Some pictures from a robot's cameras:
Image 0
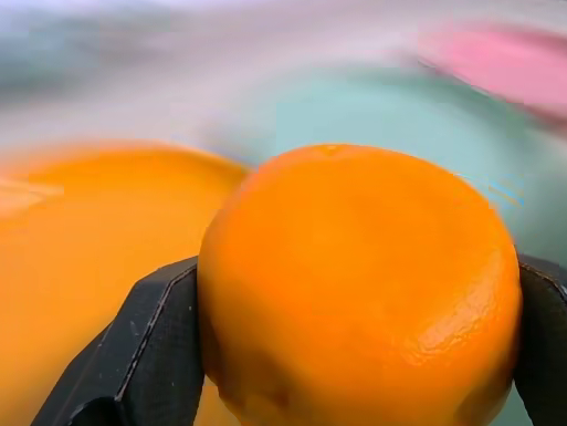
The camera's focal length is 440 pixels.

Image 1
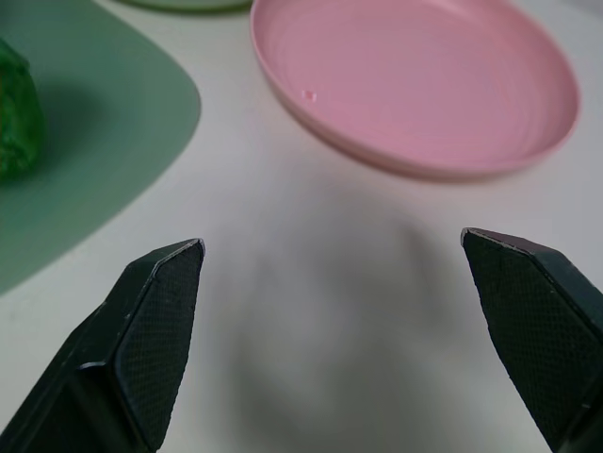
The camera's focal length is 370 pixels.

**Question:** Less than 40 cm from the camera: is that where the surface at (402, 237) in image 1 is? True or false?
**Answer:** true

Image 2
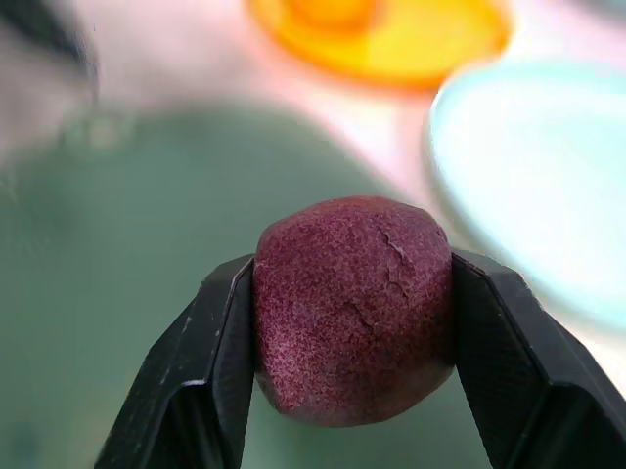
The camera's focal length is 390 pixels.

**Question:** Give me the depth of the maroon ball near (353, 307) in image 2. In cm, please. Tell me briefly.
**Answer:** 8 cm or so.

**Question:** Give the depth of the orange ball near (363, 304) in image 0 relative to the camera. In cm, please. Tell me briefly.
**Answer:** The camera is 7 cm from the orange ball near (363, 304) in image 0.

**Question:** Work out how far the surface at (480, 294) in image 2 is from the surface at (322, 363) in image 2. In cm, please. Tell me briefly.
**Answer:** Approximately 3 cm.

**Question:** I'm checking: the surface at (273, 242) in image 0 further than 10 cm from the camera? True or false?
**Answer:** false

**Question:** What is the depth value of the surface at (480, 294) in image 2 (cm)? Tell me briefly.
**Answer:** About 7 cm.

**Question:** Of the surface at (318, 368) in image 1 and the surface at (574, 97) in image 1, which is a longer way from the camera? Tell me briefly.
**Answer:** My answer is the surface at (574, 97) in image 1.

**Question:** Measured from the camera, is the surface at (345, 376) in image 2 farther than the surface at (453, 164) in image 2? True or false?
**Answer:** false

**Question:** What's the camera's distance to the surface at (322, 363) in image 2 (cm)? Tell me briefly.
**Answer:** It's roughly 8 cm from the lens.

